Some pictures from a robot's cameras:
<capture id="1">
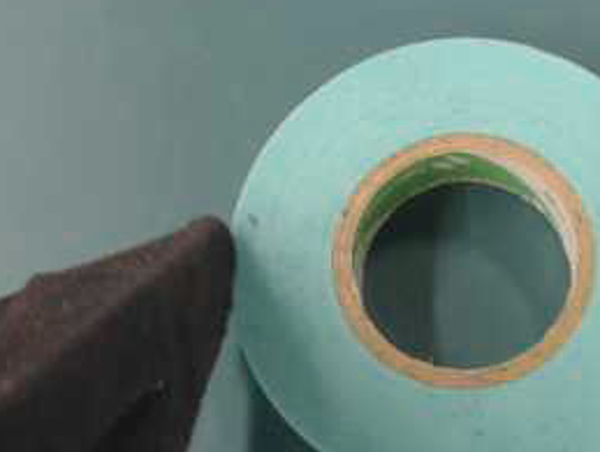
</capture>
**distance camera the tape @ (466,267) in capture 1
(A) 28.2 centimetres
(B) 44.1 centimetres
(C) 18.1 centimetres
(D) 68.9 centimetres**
(C) 18.1 centimetres

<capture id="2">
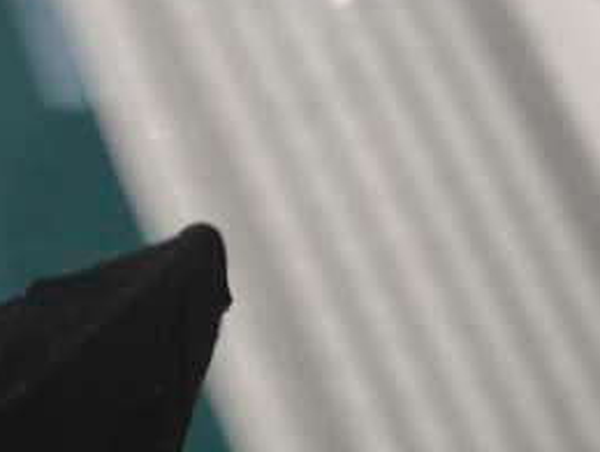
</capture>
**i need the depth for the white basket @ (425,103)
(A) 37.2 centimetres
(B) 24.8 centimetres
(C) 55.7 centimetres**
(A) 37.2 centimetres

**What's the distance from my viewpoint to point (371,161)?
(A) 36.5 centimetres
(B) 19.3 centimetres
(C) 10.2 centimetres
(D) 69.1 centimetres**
(A) 36.5 centimetres

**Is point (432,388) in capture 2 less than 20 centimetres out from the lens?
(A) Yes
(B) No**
(B) No

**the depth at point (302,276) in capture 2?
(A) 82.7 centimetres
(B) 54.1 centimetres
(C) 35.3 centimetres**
(C) 35.3 centimetres

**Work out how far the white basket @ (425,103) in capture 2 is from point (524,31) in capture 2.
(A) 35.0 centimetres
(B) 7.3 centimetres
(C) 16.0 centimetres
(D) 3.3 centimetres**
(D) 3.3 centimetres

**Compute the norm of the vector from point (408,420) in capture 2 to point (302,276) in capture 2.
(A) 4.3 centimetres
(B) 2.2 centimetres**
(A) 4.3 centimetres

